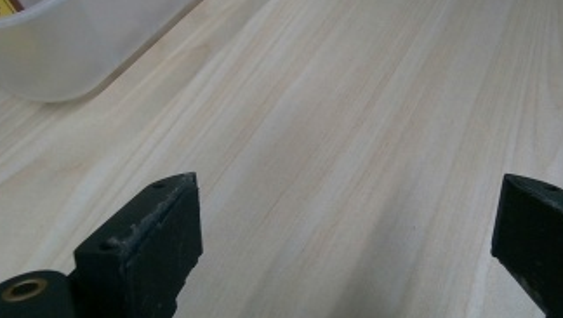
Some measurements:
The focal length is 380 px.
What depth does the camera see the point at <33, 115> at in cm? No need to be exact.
17cm
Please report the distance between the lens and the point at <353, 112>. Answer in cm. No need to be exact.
17cm
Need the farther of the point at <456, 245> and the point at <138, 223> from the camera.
The point at <456, 245>
